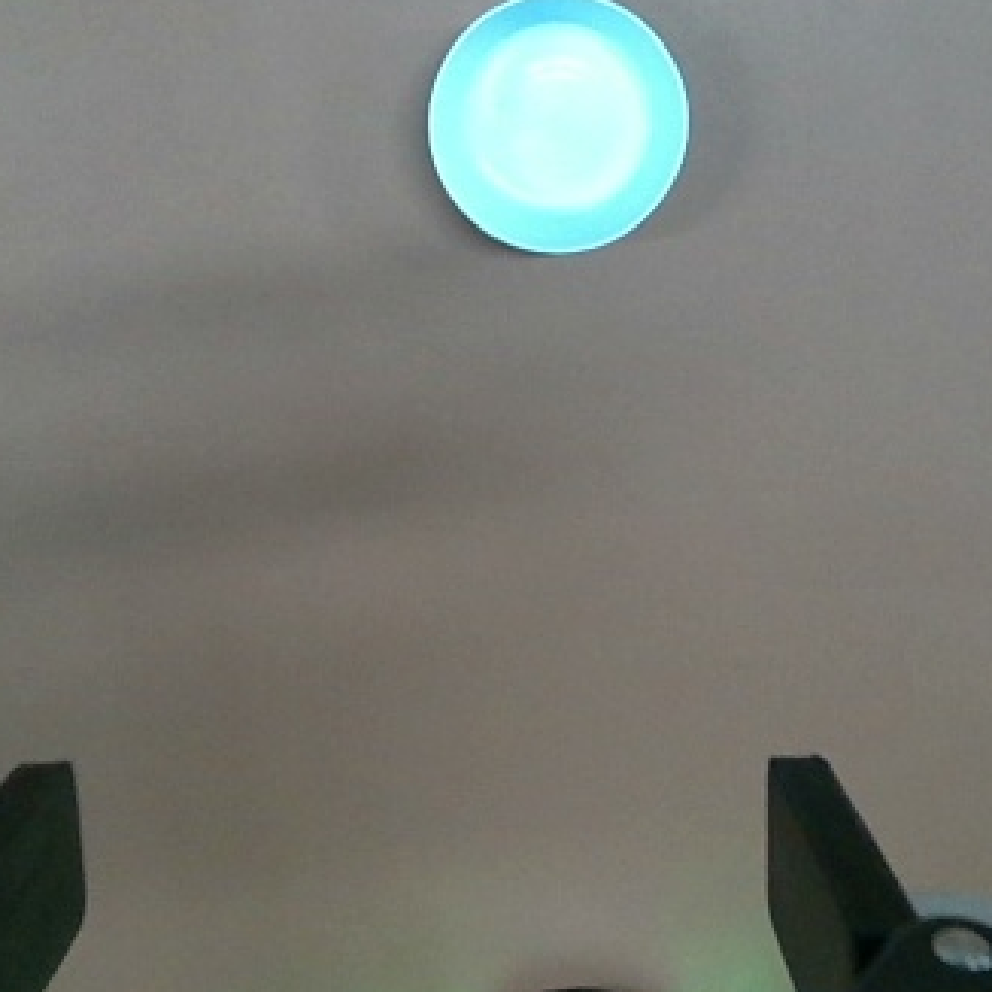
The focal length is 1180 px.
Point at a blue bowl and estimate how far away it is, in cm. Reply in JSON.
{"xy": [559, 110], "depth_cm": 57.5}
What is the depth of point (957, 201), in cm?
58.3
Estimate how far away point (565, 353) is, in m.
0.610
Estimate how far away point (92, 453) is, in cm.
63.4
